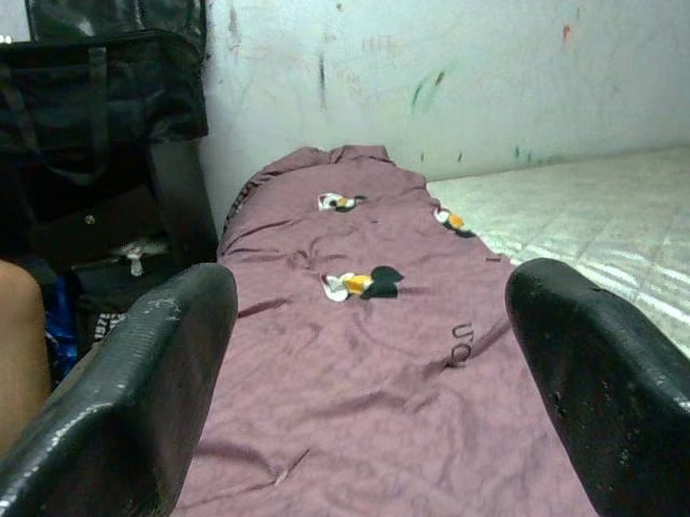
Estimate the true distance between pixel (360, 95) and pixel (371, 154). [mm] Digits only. 182
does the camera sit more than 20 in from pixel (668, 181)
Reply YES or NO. YES
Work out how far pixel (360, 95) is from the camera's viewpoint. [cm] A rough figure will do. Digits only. 129
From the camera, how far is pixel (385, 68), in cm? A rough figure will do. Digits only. 127
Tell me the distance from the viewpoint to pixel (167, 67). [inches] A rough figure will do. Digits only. 35
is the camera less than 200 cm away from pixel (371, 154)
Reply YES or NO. YES
